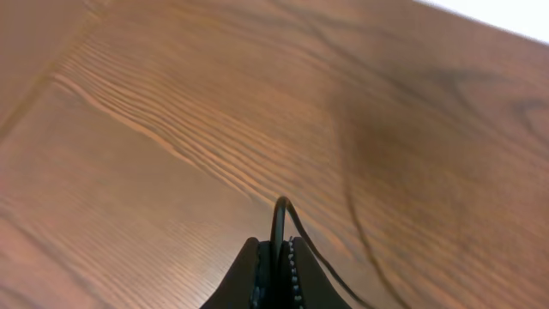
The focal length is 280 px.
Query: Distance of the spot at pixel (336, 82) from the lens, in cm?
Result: ~36.8 centimeters.
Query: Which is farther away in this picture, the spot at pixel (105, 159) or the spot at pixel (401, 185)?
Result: The spot at pixel (105, 159).
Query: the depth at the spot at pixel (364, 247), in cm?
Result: ~31.3 centimeters.
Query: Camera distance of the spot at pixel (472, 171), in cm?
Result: ~31.9 centimeters.
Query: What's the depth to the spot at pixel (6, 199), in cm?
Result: ~38.5 centimeters.
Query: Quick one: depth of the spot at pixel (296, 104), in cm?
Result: ~36.7 centimeters.
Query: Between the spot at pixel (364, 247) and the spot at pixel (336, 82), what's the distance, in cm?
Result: ~20.8 centimeters.
